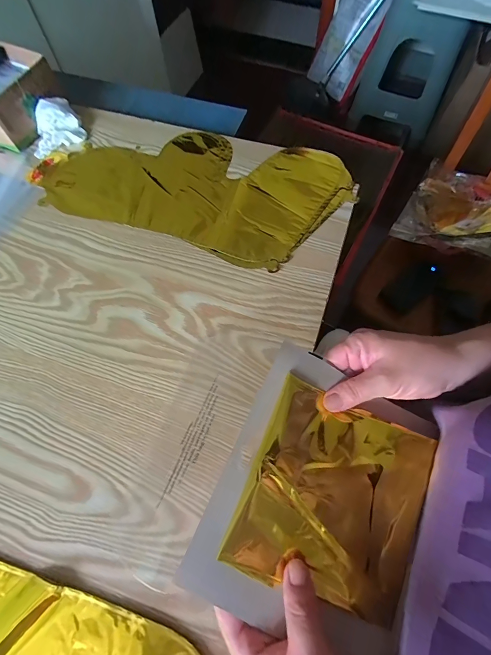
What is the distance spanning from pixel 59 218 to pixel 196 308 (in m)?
0.245

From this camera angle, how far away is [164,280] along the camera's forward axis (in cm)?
39.7

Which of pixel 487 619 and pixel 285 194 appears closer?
pixel 487 619

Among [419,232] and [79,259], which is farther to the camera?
[419,232]

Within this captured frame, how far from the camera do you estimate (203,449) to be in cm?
31.7

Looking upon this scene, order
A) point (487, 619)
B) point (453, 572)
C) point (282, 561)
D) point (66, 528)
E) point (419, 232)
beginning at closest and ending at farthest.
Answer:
point (487, 619), point (453, 572), point (282, 561), point (66, 528), point (419, 232)

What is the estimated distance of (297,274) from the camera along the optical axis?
391 mm

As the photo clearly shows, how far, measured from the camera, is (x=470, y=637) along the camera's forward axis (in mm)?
155

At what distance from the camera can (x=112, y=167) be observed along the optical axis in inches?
18.57

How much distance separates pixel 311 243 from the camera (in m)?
0.409

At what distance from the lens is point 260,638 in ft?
0.690

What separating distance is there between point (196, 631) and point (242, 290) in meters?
0.317

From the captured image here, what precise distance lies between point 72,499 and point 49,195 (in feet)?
1.318

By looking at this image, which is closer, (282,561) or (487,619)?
(487,619)

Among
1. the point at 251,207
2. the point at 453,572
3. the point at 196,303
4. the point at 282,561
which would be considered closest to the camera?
the point at 453,572

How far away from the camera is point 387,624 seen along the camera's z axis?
23.1 centimetres

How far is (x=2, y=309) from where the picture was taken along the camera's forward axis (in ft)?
1.281

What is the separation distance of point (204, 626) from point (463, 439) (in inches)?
9.67

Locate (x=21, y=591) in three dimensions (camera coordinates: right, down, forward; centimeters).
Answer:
(-18.8, 22.2, 27.1)

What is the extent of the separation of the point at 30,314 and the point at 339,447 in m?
0.373

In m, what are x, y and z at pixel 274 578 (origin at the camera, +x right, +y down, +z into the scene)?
(0.020, 0.174, 0.223)

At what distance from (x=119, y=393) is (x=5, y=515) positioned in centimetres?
14.5

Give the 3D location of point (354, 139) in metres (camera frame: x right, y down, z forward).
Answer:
(0.293, -0.504, 0.866)
